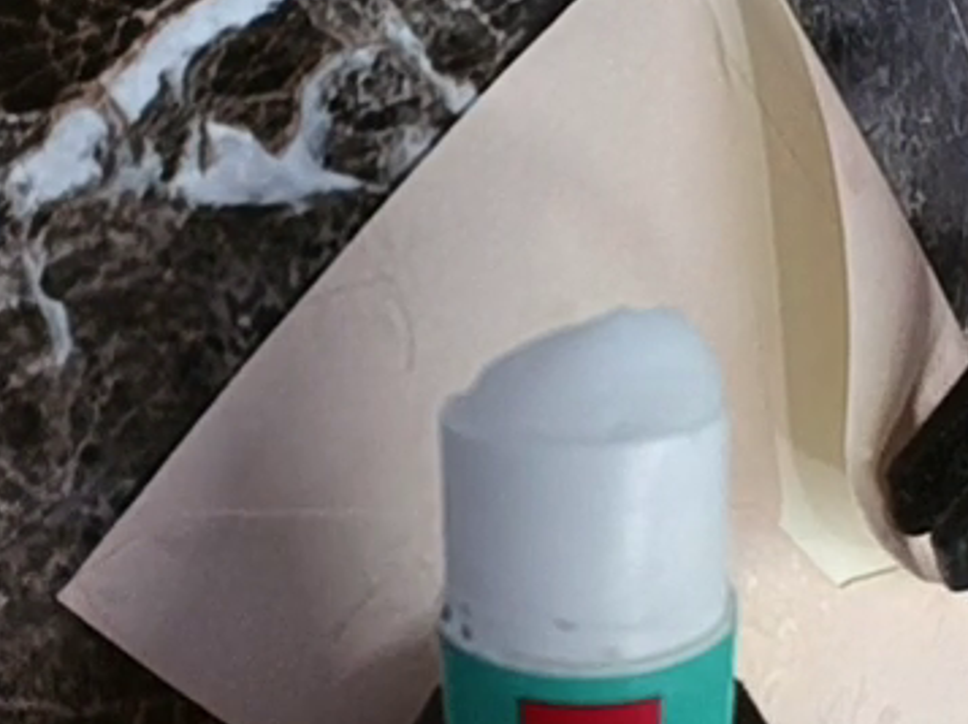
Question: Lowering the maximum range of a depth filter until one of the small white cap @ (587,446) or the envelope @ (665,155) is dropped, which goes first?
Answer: The envelope.

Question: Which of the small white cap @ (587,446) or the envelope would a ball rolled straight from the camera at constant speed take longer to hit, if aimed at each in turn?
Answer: The envelope.

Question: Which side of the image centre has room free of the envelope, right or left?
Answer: Left.

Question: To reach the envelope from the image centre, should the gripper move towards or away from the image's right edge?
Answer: Towards.

